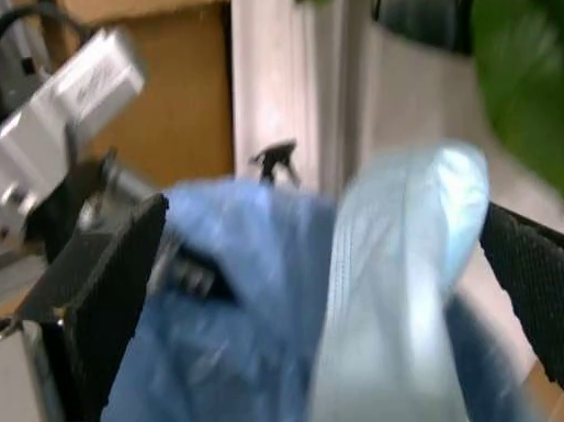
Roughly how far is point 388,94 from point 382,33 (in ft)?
0.210

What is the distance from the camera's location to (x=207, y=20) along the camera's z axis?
0.811 metres

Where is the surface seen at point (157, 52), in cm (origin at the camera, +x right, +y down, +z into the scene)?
(-27.8, -26.7, 77.1)

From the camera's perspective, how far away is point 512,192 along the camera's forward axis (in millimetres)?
408

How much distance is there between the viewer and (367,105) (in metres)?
0.549

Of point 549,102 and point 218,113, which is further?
point 218,113

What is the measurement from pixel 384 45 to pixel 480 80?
180mm

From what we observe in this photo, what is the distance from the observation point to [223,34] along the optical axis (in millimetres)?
843

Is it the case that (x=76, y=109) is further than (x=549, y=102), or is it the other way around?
(x=549, y=102)

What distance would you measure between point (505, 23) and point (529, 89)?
0.048 m

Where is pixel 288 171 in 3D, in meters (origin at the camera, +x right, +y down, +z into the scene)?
(0.011, -0.060, 0.706)

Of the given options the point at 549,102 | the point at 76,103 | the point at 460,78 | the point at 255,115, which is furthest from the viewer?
the point at 255,115

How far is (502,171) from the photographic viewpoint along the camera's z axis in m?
0.403

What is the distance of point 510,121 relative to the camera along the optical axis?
1.018ft

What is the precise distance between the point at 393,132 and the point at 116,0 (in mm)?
538

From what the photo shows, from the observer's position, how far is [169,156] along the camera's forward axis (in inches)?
34.50

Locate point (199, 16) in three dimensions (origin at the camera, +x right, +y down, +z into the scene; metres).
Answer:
(-0.192, -0.336, 0.797)

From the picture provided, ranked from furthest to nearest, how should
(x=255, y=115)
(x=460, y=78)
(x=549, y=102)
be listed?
1. (x=255, y=115)
2. (x=460, y=78)
3. (x=549, y=102)

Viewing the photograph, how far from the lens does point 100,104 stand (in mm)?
177

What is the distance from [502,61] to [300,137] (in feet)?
1.583

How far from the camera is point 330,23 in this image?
690 millimetres

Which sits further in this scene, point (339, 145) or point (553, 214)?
point (339, 145)

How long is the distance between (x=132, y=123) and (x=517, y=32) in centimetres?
73.7
